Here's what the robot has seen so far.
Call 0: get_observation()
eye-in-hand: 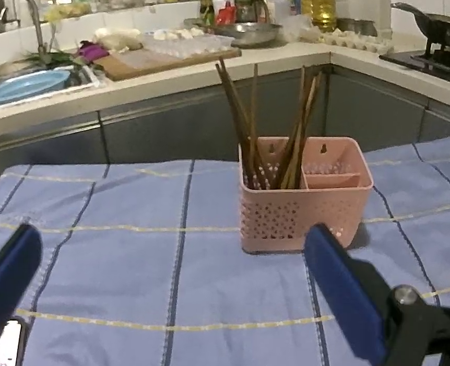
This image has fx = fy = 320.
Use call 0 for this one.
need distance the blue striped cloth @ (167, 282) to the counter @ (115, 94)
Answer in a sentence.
The blue striped cloth @ (167, 282) and the counter @ (115, 94) are 47.1 centimetres apart.

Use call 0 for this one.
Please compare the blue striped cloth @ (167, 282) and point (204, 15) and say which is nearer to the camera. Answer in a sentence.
Between the blue striped cloth @ (167, 282) and point (204, 15), the one more in the foreground is the blue striped cloth @ (167, 282).

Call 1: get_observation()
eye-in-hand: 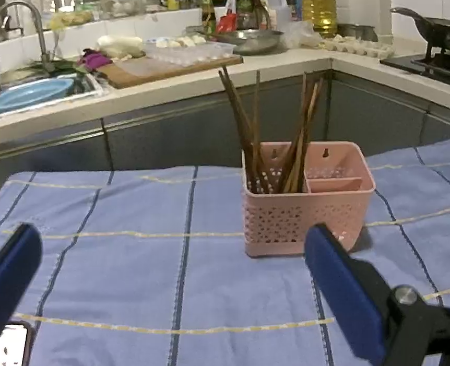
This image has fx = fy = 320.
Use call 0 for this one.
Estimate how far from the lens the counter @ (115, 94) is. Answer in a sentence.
Looking through the camera, the counter @ (115, 94) is about 66.7 centimetres away.

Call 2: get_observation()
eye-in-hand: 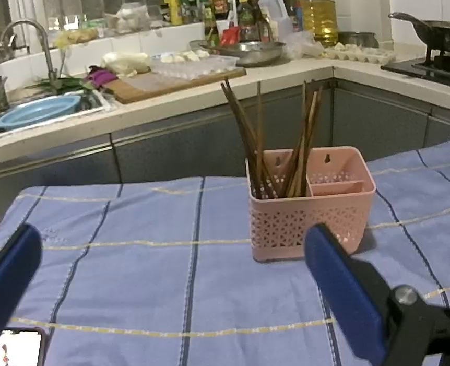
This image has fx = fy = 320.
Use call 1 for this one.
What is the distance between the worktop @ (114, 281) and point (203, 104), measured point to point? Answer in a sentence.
The actual distance between the worktop @ (114, 281) and point (203, 104) is close to 53.4 centimetres.

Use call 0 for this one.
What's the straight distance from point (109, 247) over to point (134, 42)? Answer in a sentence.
In the real scene, point (109, 247) and point (134, 42) are separated by 84.0 centimetres, point to point.

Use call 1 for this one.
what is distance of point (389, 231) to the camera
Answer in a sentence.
From where the picture was taken, point (389, 231) is about 43.6 centimetres away.

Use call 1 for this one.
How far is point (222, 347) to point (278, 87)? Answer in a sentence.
Taking depth into account, point (222, 347) and point (278, 87) are 75.3 centimetres apart.

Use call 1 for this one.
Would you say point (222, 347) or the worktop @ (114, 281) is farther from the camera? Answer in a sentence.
Between point (222, 347) and the worktop @ (114, 281), the greater distance from the camera belongs to the worktop @ (114, 281).

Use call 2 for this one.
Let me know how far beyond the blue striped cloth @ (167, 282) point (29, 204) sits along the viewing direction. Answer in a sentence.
Depth-wise, point (29, 204) exceeds the blue striped cloth @ (167, 282) by 14.6 centimetres.

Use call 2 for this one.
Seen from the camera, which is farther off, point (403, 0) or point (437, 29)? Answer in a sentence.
Comparing point (403, 0) with point (437, 29), the object at greater depth is point (403, 0).

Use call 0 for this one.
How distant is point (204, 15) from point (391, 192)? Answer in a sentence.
As the crow flies, point (391, 192) to point (204, 15) is 100.2 centimetres.

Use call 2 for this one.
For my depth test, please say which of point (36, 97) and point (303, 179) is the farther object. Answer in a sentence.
Comparing how far point (36, 97) and point (303, 179) are from the camera, the farther is point (36, 97).

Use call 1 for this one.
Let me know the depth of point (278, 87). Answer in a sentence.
Seen from the camera, point (278, 87) lies at a depth of 89.6 centimetres.

